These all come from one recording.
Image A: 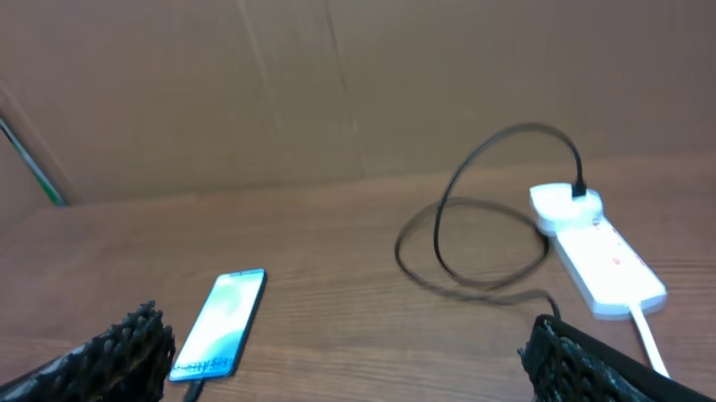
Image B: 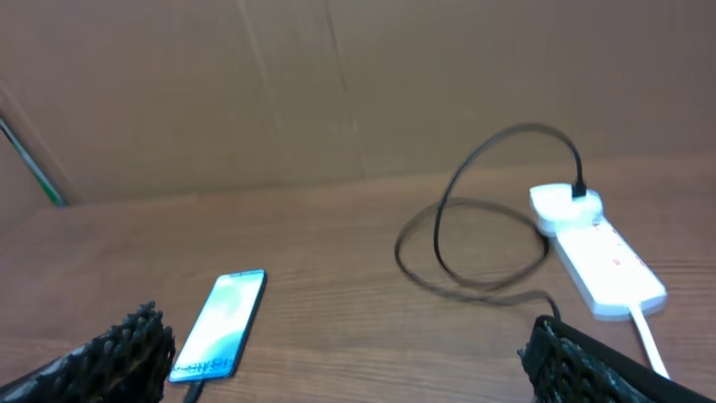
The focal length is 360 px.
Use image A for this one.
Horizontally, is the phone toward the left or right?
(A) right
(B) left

B

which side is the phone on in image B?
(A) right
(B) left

B

